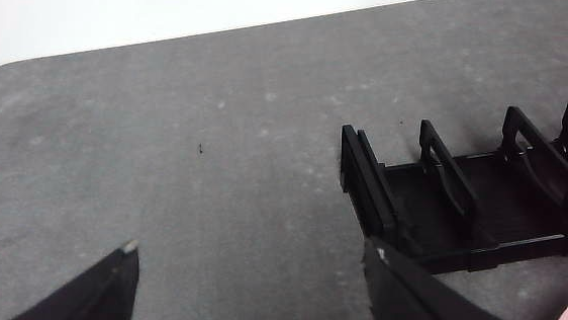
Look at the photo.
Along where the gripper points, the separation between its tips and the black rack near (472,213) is 20 centimeters.
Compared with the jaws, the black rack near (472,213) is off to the right.
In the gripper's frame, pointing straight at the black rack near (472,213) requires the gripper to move down.
